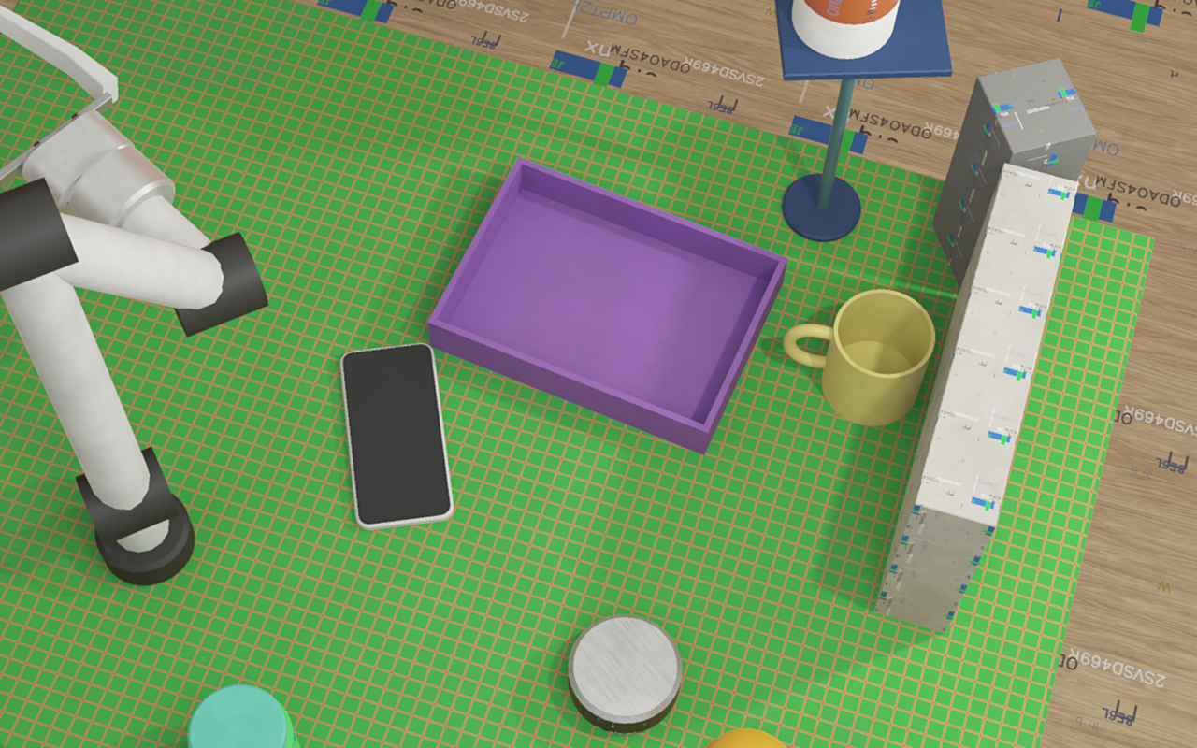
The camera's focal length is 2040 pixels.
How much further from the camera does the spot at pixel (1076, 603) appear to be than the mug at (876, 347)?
Roughly 0.92 m.
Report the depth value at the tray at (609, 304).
Roughly 1.70 m.
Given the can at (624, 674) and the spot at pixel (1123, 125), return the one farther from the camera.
The spot at pixel (1123, 125).
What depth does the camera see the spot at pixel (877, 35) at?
Roughly 1.49 m.
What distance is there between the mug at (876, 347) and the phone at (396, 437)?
Roughly 0.40 m.
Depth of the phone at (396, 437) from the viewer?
Roughly 1.63 m.
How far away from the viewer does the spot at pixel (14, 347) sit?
Roughly 1.67 m.
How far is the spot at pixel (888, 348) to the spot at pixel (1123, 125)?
Roughly 1.41 m.
